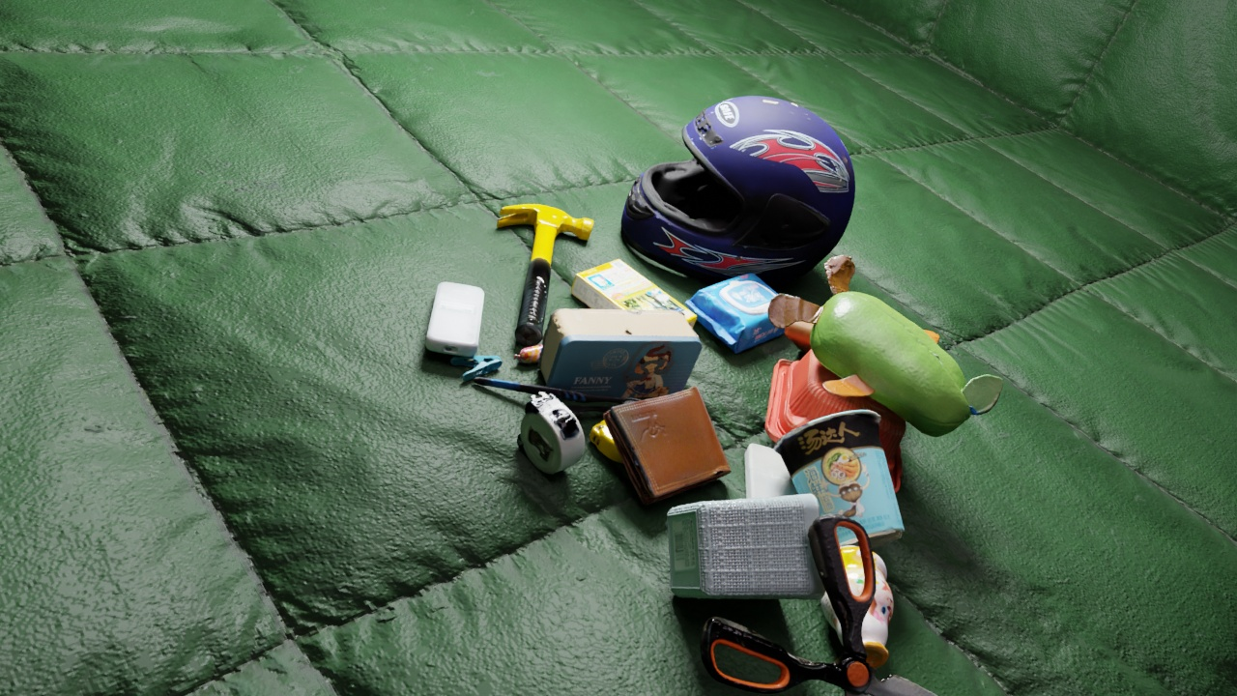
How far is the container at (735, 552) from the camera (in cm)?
77.3
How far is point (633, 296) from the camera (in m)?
1.095
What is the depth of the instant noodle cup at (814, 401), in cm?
102.2
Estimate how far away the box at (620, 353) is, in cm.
96.8
